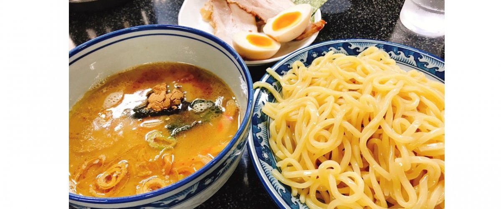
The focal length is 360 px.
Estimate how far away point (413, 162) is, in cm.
31.6
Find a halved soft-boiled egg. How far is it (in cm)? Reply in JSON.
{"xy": [255, 45], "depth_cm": 48.4}
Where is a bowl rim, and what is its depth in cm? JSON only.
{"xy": [213, 161], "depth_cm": 24.9}
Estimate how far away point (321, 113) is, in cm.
37.1
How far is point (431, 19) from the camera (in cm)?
54.1
